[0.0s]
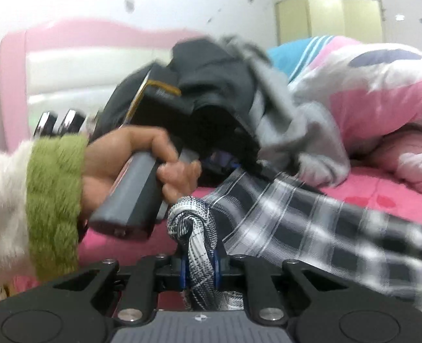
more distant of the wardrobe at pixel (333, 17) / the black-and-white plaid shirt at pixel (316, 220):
the wardrobe
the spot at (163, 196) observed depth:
0.173 m
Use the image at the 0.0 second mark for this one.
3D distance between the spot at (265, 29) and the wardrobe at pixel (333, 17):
0.630 m
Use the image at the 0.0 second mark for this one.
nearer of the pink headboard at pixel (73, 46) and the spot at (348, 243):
the spot at (348, 243)
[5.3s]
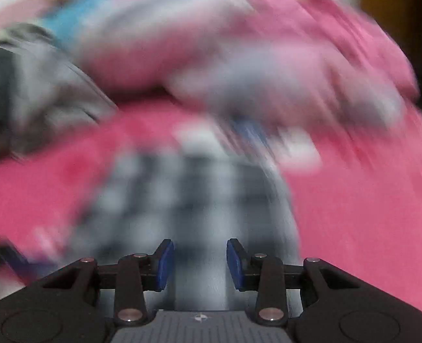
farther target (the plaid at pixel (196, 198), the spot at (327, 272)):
the plaid at pixel (196, 198)
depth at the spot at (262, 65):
0.384 m
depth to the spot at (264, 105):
0.395 m
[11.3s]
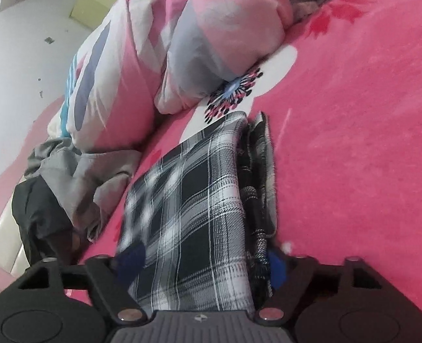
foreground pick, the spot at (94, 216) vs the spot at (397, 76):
the spot at (397, 76)
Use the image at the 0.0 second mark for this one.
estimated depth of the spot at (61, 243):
0.135 m
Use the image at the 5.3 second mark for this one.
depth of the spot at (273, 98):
0.381 m
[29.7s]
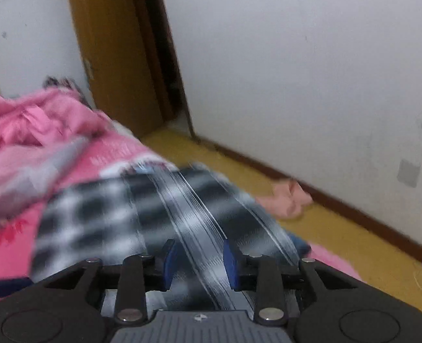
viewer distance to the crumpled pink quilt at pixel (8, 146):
0.511 m
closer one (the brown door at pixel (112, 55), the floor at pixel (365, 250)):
the floor
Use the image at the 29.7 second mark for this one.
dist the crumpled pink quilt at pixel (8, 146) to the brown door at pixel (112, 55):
1.577 m
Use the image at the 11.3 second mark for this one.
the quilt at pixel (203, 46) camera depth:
0.309 m
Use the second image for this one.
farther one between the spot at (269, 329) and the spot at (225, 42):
the spot at (225, 42)
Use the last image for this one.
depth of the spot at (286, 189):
1.233 m
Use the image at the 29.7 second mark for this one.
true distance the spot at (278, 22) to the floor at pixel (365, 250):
1.010 m
